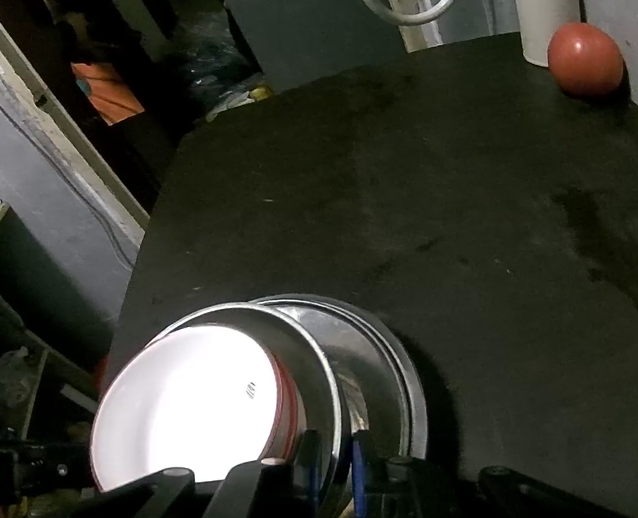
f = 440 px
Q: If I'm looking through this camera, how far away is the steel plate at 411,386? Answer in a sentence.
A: The range from the camera to the steel plate at 411,386 is 173mm.
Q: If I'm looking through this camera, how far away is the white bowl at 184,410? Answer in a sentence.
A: The range from the camera to the white bowl at 184,410 is 168mm.
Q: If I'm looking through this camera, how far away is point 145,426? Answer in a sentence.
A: The range from the camera to point 145,426 is 163mm.
